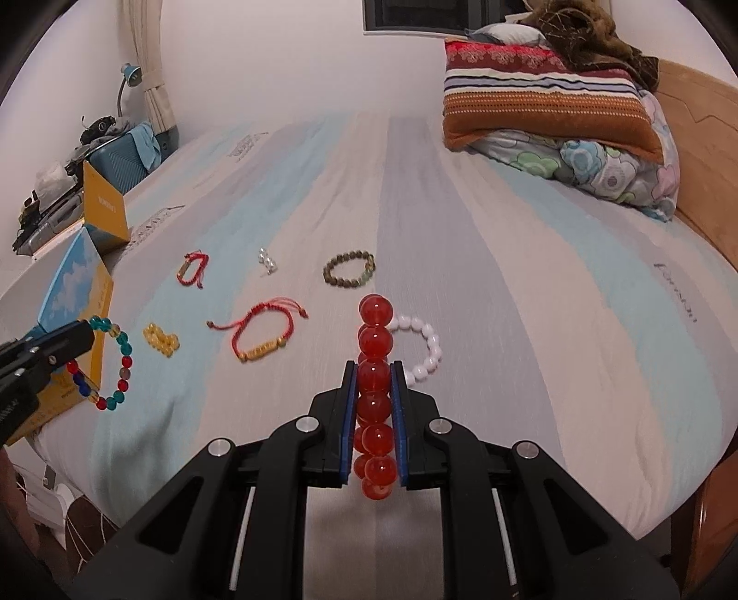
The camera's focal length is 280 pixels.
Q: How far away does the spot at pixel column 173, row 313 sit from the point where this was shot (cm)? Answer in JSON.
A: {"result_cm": 27}
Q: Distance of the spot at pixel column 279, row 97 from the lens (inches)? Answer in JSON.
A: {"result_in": 37}
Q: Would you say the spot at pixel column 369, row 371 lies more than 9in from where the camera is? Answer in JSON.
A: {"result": false}
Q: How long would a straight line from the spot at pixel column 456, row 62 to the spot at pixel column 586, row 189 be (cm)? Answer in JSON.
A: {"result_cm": 55}
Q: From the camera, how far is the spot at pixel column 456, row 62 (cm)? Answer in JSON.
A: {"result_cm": 63}
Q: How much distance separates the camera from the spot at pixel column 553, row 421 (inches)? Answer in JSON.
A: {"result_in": 7}
